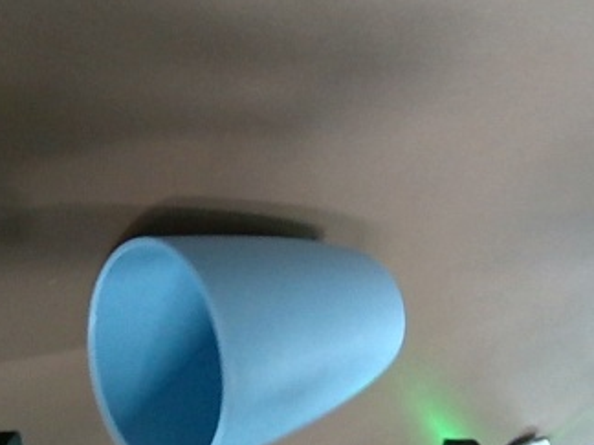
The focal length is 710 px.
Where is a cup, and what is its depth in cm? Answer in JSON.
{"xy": [244, 356], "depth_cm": 19.9}
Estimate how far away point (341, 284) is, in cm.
24.8
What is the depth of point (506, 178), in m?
0.345
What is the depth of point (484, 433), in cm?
74.4
